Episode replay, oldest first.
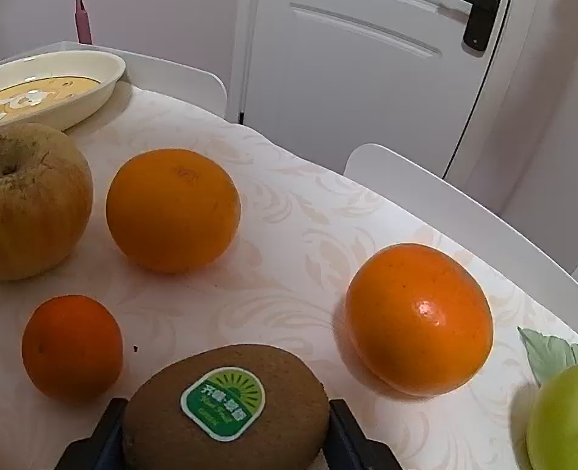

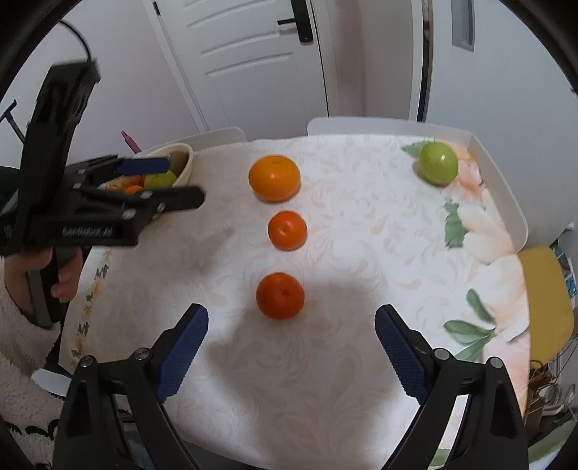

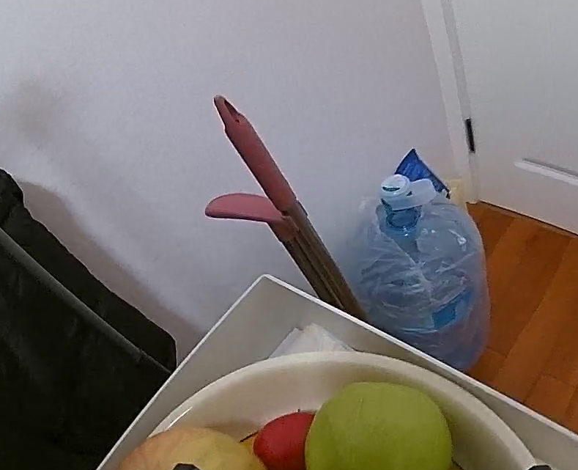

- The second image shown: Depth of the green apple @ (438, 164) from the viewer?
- Approx. 20 centimeters.
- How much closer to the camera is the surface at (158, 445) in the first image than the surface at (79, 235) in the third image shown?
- 50 centimeters.
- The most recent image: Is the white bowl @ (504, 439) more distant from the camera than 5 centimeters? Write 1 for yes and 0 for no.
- 1
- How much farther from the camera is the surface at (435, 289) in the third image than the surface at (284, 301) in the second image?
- 54 centimeters.
